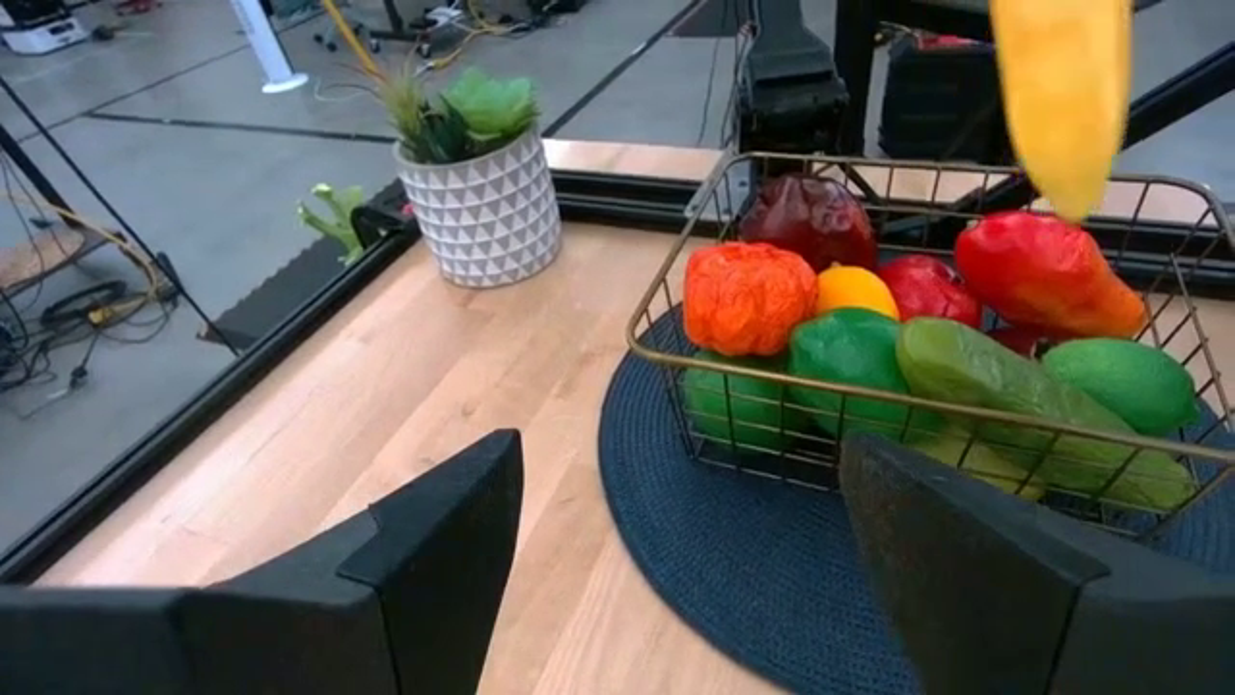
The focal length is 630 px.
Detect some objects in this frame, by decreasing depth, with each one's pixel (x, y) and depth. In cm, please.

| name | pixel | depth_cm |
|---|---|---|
| white patterned plant pot | [494, 219] | 54.2 |
| green succulent plant | [479, 114] | 51.2 |
| gold wire basket | [1170, 240] | 48.5 |
| red pepper | [919, 284] | 39.3 |
| red pepper | [1044, 273] | 35.5 |
| yellow lemon | [840, 284] | 35.4 |
| dark blue round placemat | [770, 574] | 34.5 |
| green avocado | [747, 412] | 34.0 |
| green avocado | [853, 346] | 30.2 |
| green avocado | [1145, 387] | 28.5 |
| green cucumber | [952, 361] | 26.4 |
| yellow banana | [1064, 66] | 19.2 |

